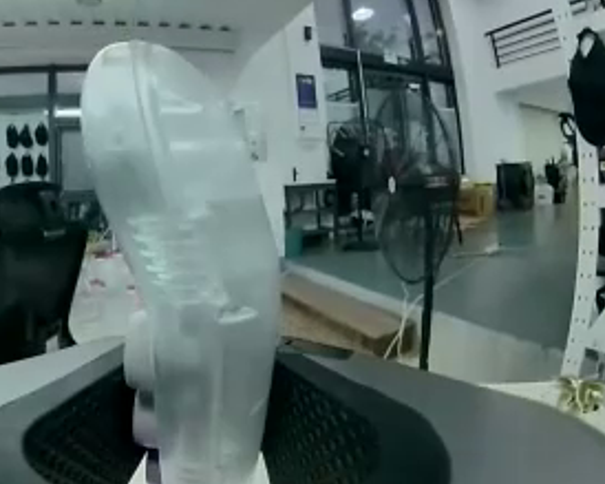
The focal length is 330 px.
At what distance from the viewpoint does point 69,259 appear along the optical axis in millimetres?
935

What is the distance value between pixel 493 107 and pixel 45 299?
7663 millimetres

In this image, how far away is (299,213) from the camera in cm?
400.6

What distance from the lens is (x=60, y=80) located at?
266.4 cm

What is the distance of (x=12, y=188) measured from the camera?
0.67 metres

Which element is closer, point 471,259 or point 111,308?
point 111,308

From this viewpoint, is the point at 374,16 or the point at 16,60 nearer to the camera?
the point at 16,60

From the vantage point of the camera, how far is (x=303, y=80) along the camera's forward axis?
12.959ft

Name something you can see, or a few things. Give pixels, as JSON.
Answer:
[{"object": "calculator", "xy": [177, 268]}]

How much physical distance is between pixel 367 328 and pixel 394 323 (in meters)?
0.16

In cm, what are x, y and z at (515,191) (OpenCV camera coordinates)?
(380.3, -74.8, 574.2)

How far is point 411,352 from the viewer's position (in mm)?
2012

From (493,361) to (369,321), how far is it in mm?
744

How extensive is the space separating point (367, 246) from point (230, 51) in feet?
8.90

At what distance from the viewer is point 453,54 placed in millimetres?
5877

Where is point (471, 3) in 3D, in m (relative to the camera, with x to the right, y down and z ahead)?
(3.888, -4.722, 5.933)

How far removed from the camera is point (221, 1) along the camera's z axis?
2.58 m

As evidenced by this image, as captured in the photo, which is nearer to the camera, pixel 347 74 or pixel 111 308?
pixel 111 308
